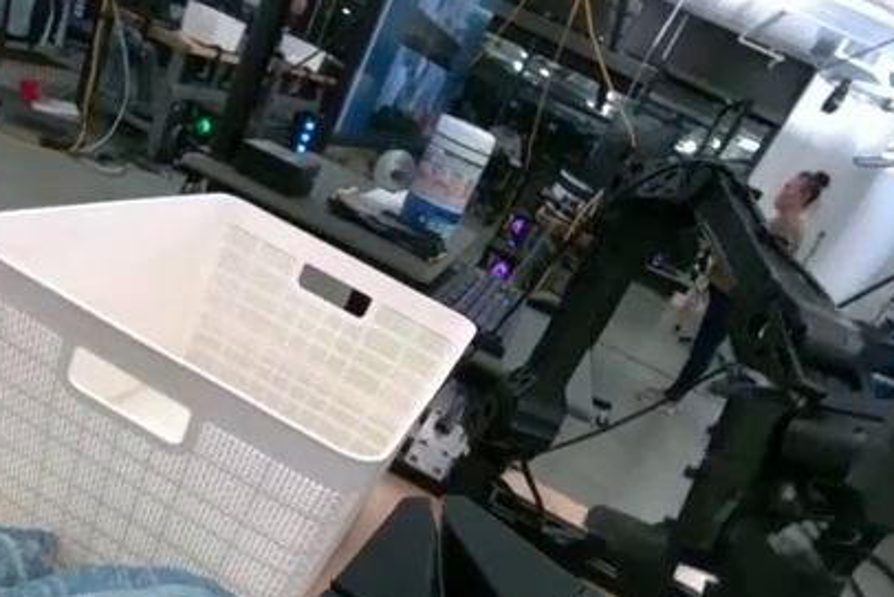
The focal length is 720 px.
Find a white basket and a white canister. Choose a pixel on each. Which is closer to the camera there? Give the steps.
White basket: pixel (179, 408), depth ≈ 40.9 cm
White canister: pixel (463, 144), depth ≈ 121.9 cm
Compare the depths: 40.9 < 121.9
Closer: white basket
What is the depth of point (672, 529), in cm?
52.0
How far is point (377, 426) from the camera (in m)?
0.744
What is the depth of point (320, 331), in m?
0.740
